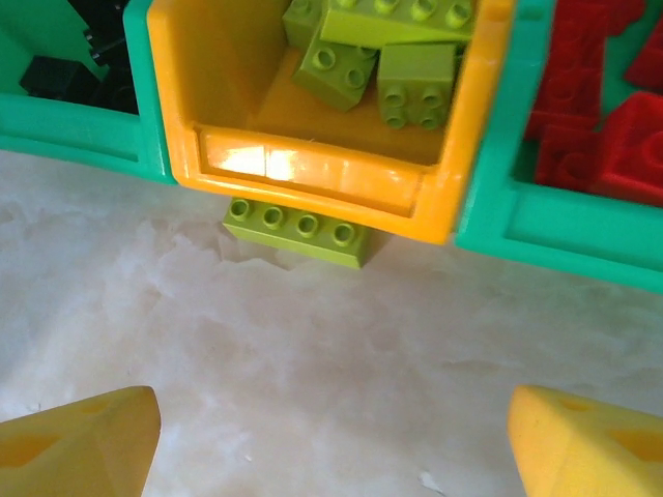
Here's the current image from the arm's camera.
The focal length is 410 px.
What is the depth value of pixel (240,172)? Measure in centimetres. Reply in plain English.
16.5 cm from the camera.
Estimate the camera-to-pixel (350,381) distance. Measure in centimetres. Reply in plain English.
17.1 cm.
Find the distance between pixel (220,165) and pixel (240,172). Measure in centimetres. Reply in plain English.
My estimate is 0.9 cm.
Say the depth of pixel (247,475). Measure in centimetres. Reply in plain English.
Close to 16.6 cm.
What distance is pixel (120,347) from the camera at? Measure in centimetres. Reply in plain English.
Somewhere near 19.1 cm.
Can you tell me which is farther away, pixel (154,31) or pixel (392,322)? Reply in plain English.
It's pixel (392,322).
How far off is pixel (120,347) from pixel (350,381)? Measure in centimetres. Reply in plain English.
That's roughly 11.0 cm.
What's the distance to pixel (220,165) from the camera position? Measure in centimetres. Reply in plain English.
It's about 16.6 cm away.
